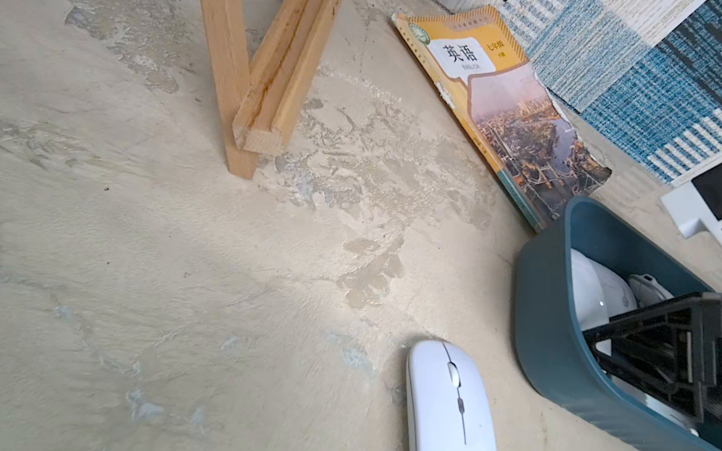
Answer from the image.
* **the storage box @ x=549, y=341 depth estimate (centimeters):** 26.0
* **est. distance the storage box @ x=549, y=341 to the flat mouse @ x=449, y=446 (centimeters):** 10.4
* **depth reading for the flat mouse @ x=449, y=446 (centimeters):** 20.6
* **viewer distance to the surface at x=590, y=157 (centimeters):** 47.0
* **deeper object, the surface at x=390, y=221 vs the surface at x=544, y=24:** surface at x=544, y=24
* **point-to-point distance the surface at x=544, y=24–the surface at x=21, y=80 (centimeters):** 54.5
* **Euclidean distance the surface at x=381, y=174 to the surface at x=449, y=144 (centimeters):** 10.0
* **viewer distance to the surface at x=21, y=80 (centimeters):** 22.8
